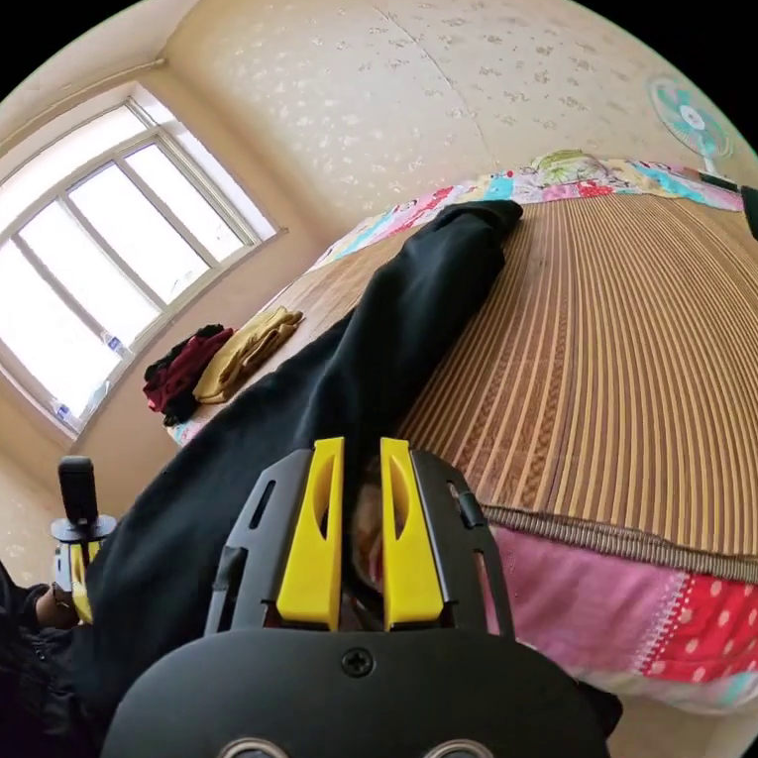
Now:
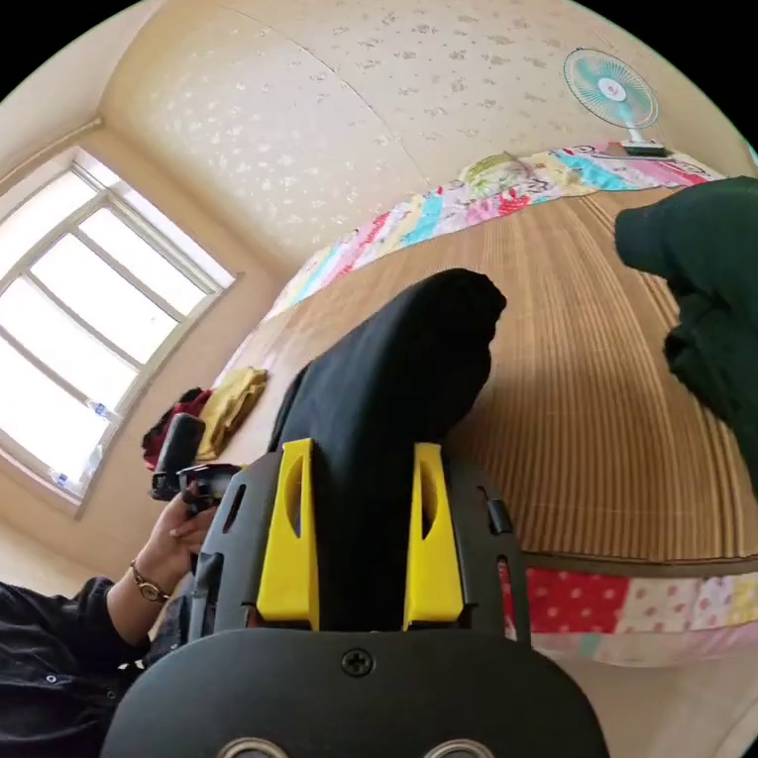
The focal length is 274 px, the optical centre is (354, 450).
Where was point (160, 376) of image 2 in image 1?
[182, 318]
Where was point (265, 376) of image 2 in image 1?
[296, 317]
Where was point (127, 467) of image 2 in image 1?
[132, 407]
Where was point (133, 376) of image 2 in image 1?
[154, 315]
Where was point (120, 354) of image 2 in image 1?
[145, 290]
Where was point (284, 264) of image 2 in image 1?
[330, 227]
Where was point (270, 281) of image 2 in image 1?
[312, 243]
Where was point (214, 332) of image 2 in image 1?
[246, 283]
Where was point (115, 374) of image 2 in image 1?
[136, 310]
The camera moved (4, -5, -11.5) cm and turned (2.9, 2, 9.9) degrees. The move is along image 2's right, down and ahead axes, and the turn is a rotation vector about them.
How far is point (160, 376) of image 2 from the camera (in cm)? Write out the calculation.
Same point in image 1: (182, 318)
Lens distortion: too large to triangulate
Depth ≈ 138.7 cm
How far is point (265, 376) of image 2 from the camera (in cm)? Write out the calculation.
Same point in image 1: (296, 317)
Lens distortion: too large to triangulate
Depth ≈ 77.2 cm
